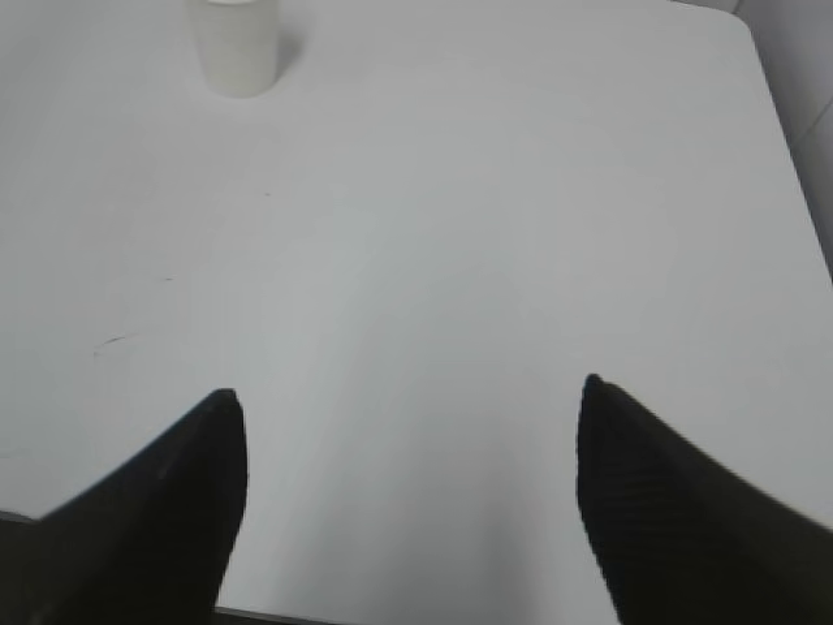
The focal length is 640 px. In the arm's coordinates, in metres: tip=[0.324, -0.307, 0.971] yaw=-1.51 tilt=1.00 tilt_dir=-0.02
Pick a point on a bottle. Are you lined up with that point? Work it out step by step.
Bottle: at (236, 31)
Where the gripper would land, going straight down: (353, 586)
Gap right in the image ≈ -0.093 m
Gap up in the image ≈ 0.334 m
Image right, in the arm's axes = (cos(yaw), sin(yaw)) = (cos(-1.51), sin(-1.51)) = (0.061, -0.998)
Image up, in the arm's axes = (-sin(yaw), cos(yaw)) = (0.998, 0.061)
Move = gap right * image right + gap up * image up = -0.093 * (0.061, -0.998) + 0.334 * (0.998, 0.061) = (0.328, 0.113) m
Target = tip + move = (0.324, -0.307) + (0.328, 0.113) = (0.652, -0.194) m
Length of the move = sqrt(0.328^2 + 0.113^2) = 0.347 m
Lined up (within 0.02 m)? 0.347 >= 0.02, so no
